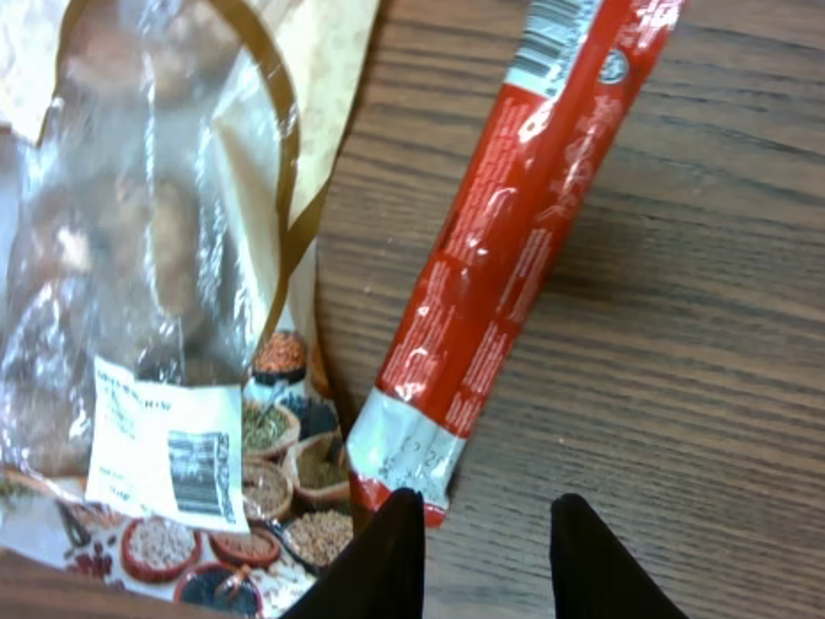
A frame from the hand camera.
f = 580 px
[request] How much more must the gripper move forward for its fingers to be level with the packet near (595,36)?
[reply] The packet near (595,36): 3.1 inches.
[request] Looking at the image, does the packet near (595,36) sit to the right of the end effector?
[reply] Yes
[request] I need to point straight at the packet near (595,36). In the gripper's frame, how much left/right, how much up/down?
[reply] It's 0.9 inches right and 2.9 inches up.
